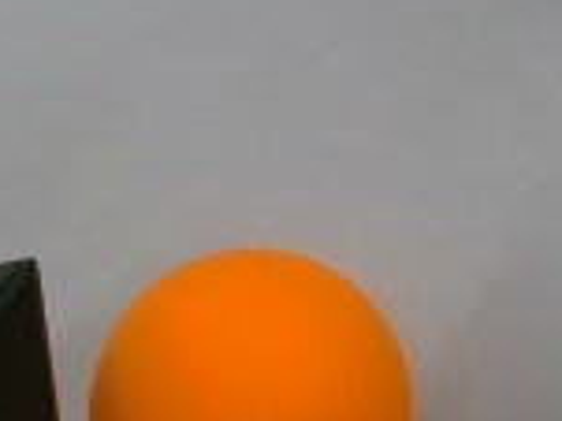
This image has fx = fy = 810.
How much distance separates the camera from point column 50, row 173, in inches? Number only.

5.7

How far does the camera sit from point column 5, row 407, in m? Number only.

0.082

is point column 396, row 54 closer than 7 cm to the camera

no

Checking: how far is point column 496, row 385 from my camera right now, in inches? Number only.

5.0

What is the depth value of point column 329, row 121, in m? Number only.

0.157

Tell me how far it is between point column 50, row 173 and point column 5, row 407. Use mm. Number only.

69

